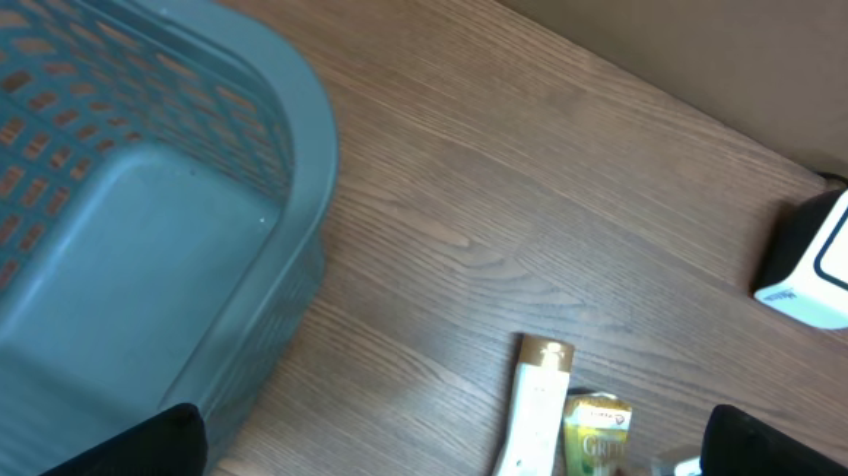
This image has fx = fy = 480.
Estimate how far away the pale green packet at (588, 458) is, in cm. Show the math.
Real span ~ 5.1 cm
Edge pixels: (566, 458), (621, 459)
Apparent span = sqrt((621 - 566)**2 + (459 - 458)**2) = 55 px
Depth = focal length * real span / apparent span = 480 * 5.1 / 55 = 44.5 cm
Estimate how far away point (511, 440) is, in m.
0.427
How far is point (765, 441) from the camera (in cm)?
7.3
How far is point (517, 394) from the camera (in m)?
0.432
